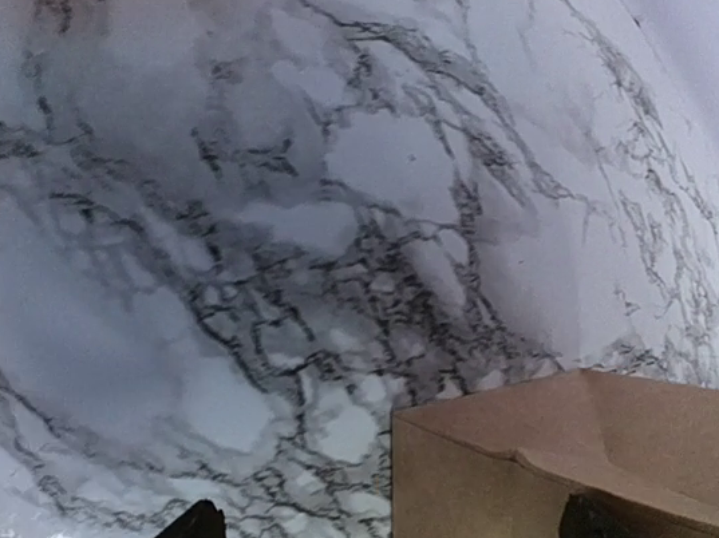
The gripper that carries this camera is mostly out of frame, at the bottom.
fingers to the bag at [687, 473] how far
3 inches
